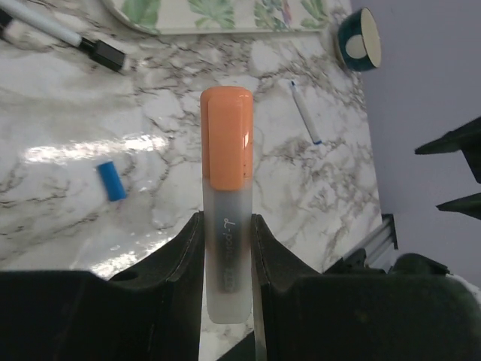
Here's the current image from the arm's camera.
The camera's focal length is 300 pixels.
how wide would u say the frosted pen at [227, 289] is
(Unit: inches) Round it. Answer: The frosted pen at [227, 289]: about 1 inch.
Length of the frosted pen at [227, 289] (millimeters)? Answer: Around 117 millimeters, longest side.
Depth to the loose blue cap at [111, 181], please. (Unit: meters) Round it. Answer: Roughly 0.23 meters from the viewpoint.
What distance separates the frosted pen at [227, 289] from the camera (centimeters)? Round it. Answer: It's 15 centimeters away.
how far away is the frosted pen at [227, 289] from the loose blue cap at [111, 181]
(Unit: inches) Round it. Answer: They're about 5 inches apart.
